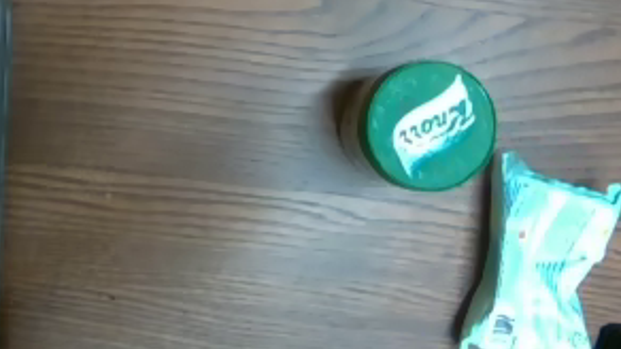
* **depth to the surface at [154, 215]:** 41.7 cm.
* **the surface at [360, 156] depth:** 36.9 cm.
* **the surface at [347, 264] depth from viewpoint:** 43.2 cm.
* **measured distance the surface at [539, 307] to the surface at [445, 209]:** 7.6 cm.
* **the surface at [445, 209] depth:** 43.7 cm.
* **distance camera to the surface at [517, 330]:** 41.6 cm.
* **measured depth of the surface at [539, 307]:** 41.7 cm.
